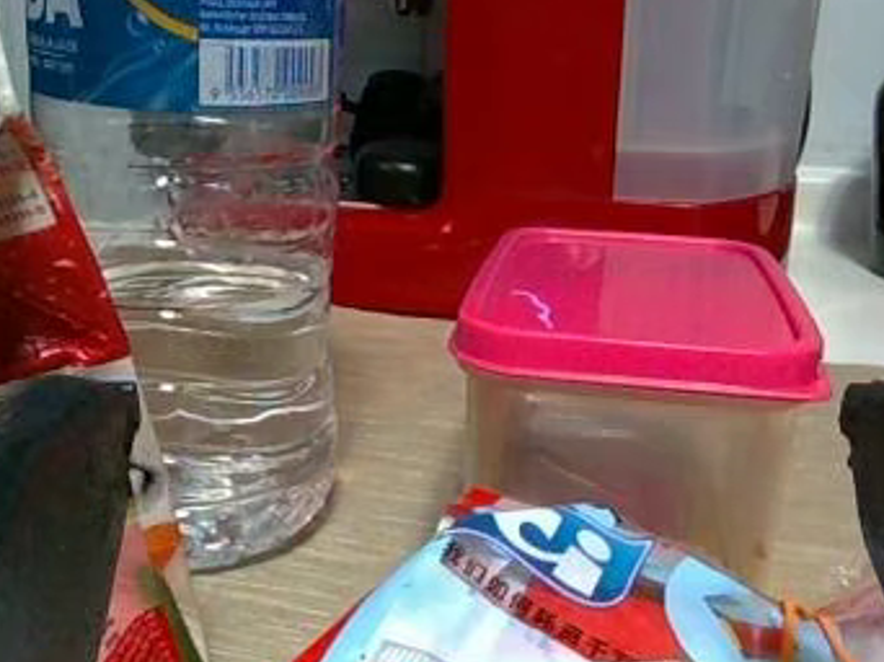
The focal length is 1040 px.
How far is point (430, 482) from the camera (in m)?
0.267
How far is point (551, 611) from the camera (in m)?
0.135
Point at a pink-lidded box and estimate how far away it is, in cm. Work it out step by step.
Pixel: (642, 368)
Edge pixels: (462, 313), (792, 427)
Span in pixels = sqrt((792 - 462)^2 + (427 - 313)^2) = 349 px
Real span: about 5.9 cm
Depth = focal length * real span / span in pixels = 1040 * 5.9 / 349 = 17.6 cm
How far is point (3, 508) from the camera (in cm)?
6.9
